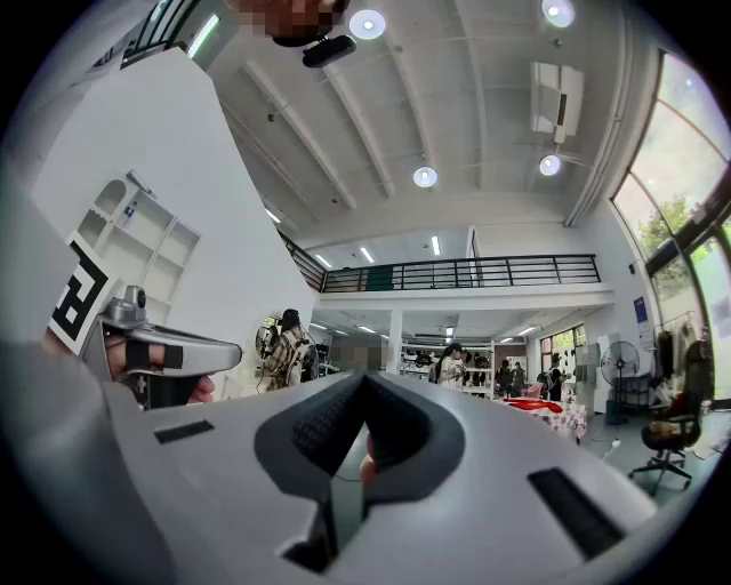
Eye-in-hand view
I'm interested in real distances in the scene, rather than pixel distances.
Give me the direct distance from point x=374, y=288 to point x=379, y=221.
Somewhere around 2.457 m.
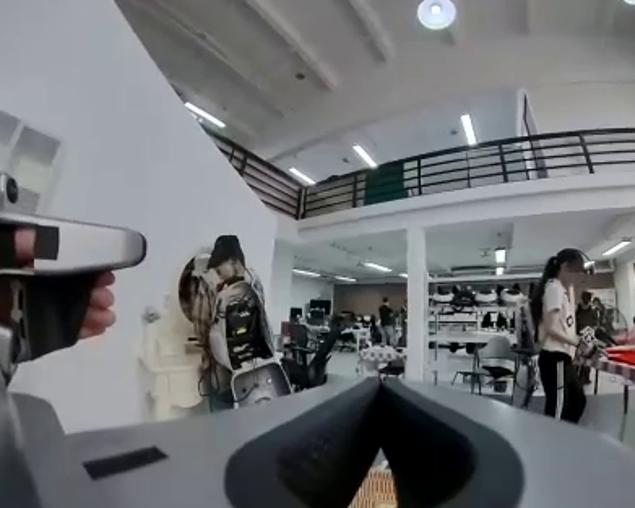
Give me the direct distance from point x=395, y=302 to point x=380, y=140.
Somewhere around 4.784 m.
